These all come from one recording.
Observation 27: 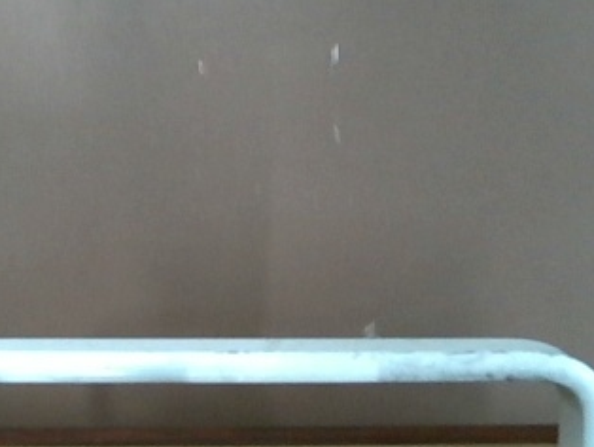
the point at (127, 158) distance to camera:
0.303 m.
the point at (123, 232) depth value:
0.308 m.
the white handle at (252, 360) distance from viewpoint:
0.189 m.
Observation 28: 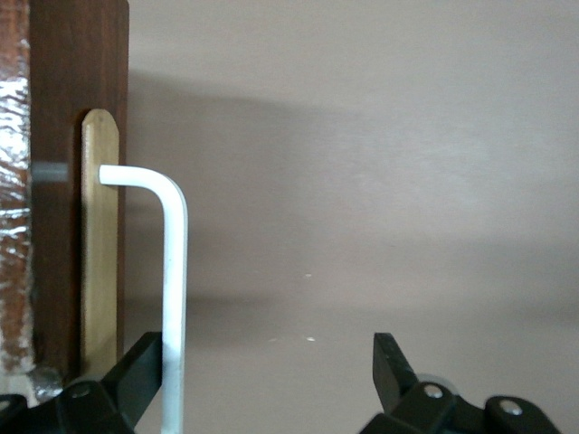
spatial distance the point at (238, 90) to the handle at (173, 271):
0.190 m.
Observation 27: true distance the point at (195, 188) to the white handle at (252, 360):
0.133 m.
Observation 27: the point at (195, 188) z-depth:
0.308 m.
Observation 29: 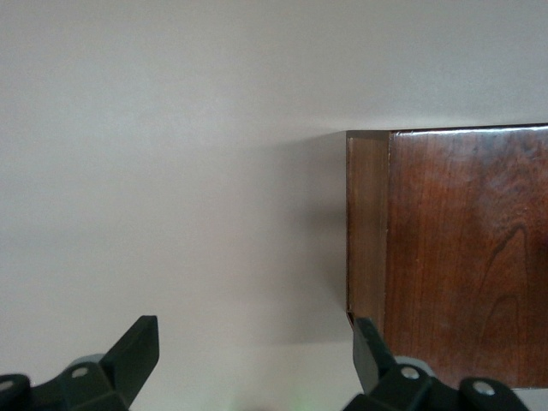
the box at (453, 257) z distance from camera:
0.393 m.
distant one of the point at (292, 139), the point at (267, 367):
The point at (267, 367).
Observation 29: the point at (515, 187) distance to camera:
0.375 m.
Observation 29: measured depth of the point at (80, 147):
0.566 m.
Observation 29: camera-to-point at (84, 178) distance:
0.578 m.
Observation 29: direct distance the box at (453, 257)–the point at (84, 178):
0.589 m.
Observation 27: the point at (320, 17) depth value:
0.303 m.
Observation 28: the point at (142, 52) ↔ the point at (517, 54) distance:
0.312 m.
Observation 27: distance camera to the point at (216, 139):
0.306 m.
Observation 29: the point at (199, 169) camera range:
0.578 m.
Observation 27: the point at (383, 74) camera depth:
0.310 m.
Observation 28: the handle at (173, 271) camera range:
0.137 m.
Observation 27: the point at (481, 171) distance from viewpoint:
0.322 m.
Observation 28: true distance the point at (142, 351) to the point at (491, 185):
0.298 m.
